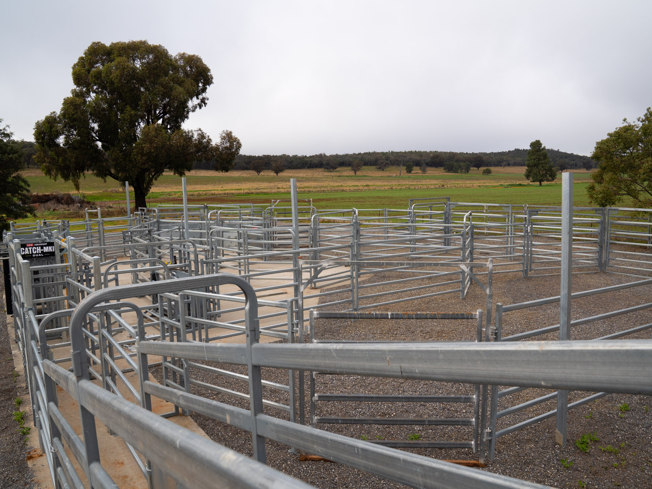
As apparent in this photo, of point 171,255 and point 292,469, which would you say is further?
point 171,255

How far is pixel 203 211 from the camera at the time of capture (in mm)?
19957

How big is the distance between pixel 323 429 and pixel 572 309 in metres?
6.79

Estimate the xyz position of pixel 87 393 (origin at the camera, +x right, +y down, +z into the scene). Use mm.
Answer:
(-679, 425, 1359)

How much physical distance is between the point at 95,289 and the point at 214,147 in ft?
81.4

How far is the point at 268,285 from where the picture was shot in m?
11.8

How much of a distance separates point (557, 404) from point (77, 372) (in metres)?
4.92

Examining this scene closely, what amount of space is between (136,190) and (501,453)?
97.8ft

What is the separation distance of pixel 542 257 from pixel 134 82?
2561 centimetres

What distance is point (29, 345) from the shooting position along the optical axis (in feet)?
15.1

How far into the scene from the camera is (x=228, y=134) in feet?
98.9

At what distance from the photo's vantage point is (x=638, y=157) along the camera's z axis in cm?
1806

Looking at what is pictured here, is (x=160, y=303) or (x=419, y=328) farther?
(x=419, y=328)

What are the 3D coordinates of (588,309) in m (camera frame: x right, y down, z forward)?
(5.10, 1.26, 9.16)

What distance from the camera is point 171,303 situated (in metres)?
6.42

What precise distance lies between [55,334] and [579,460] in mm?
7812

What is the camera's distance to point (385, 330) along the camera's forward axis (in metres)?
7.97

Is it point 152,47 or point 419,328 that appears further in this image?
point 152,47

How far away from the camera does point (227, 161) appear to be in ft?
99.2

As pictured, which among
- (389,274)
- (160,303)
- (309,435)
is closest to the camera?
(309,435)

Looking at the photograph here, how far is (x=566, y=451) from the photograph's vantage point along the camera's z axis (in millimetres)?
4268

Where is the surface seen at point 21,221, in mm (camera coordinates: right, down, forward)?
(-21863, -1652, 34246)

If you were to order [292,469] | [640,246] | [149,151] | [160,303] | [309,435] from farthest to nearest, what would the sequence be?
[149,151] → [640,246] → [160,303] → [292,469] → [309,435]
